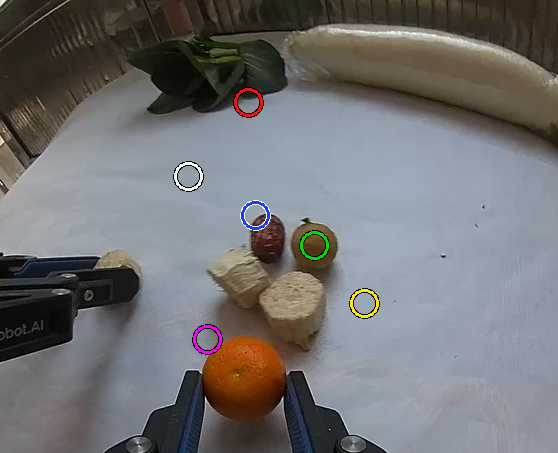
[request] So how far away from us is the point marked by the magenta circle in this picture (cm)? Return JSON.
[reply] {"answer_cm": 15.1}
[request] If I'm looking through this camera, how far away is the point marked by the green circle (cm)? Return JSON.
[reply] {"answer_cm": 15.7}
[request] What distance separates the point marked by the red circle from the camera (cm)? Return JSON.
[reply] {"answer_cm": 31.3}
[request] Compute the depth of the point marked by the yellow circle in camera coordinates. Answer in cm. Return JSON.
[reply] {"answer_cm": 15.3}
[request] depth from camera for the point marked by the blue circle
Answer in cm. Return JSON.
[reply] {"answer_cm": 20.3}
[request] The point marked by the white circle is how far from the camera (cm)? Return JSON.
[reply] {"answer_cm": 24.5}
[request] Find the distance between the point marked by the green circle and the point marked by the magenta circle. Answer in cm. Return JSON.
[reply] {"answer_cm": 6.9}
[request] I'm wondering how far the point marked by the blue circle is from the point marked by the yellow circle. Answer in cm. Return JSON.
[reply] {"answer_cm": 8.6}
